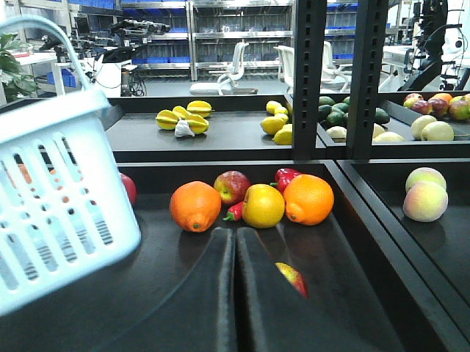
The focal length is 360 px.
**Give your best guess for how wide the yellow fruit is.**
about 8 centimeters

